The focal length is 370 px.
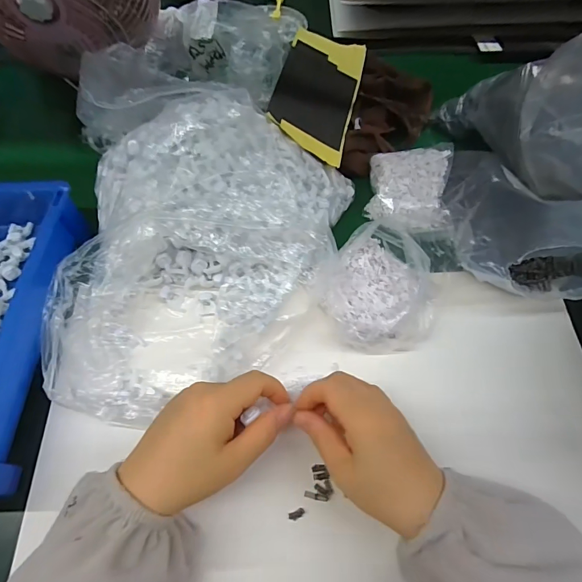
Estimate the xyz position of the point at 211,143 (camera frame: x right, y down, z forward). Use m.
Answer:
(-0.082, -0.154, 0.390)

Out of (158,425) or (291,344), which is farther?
(291,344)

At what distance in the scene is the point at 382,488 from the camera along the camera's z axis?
0.800 ft

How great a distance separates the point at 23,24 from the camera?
16.96 inches

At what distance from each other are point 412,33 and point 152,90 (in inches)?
18.59

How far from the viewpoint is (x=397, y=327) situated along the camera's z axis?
35.4 centimetres

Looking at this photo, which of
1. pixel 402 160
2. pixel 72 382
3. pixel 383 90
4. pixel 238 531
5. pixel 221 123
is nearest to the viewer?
pixel 238 531

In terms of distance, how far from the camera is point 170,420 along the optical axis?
0.258 m

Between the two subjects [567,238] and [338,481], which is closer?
[338,481]

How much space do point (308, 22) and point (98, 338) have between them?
1.972 ft

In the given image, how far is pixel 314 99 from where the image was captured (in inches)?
17.84

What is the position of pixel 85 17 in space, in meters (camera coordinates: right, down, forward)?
(-0.240, -0.320, 0.438)

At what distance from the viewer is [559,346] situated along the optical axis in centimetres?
37.7

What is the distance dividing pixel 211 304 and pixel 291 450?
0.526ft

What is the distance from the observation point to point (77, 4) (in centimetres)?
42.3

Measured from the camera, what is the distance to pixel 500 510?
0.246 m

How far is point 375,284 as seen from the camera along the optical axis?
1.262 ft

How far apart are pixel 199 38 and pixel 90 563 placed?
55.8 centimetres

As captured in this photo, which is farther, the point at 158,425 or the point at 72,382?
the point at 72,382

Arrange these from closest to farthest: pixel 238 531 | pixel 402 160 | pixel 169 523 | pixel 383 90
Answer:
1. pixel 169 523
2. pixel 238 531
3. pixel 402 160
4. pixel 383 90

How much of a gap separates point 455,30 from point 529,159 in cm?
40.4

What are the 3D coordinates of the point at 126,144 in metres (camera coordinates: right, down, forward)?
(-0.173, -0.154, 0.393)

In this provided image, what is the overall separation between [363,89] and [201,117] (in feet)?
0.755
